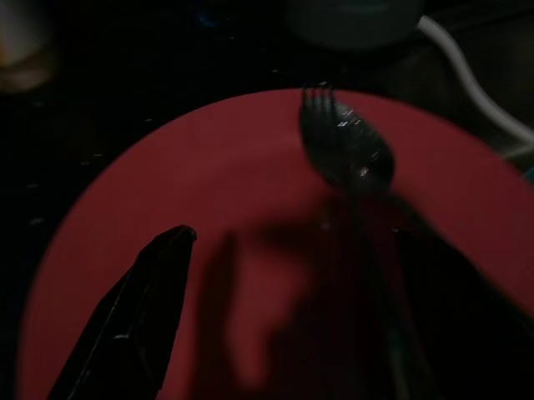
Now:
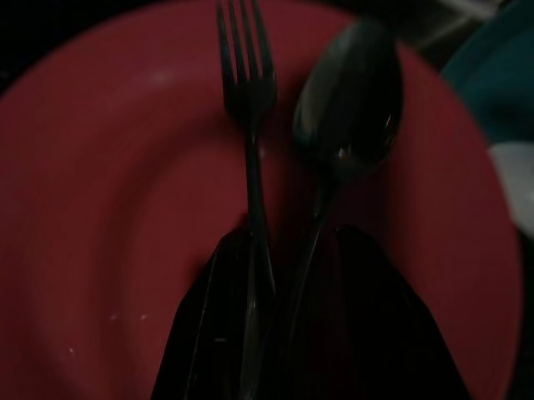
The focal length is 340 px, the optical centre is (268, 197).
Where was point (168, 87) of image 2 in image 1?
[278, 155]
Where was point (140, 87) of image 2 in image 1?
[257, 150]
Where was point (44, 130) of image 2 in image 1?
[181, 168]
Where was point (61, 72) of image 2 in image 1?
[203, 129]
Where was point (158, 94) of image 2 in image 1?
[269, 158]
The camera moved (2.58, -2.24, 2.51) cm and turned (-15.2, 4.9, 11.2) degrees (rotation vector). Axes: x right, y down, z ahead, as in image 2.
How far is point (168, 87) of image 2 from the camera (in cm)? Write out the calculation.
In image 1: (278, 155)
Lens distortion: small
Corrected for the turn = (278, 155) rotated by (15.2, -4.9, -11.2) degrees = (230, 60)
Parallax in x = 230 - 168 = 62 px
Pixels from centre = 230 - 268 = -38 px
Depth = (focal length · move right - pixels from centre · move ahead) / parallax = (340 · 2.58 - (-38) · 2.51) / 62 = (877.2 - (-95.38)) / 62 = 972.58 / 62 = 15.7 cm
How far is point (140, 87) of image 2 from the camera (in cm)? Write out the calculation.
In image 1: (257, 150)
Lens distortion: small
Corrected for the turn = (257, 150) rotated by (15.2, -4.9, -11.2) degrees = (207, 58)
Parallax in x = 207 - 140 = 67 px
Pixels from centre = 207 - 268 = -61 px
Depth = (focal length · move right - pixels from centre · move ahead) / parallax = (340 · 2.58 - (-61) · 2.51) / 67 = (877.2 - (-153.11)) / 67 = 1030.31 / 67 = 15.4 cm
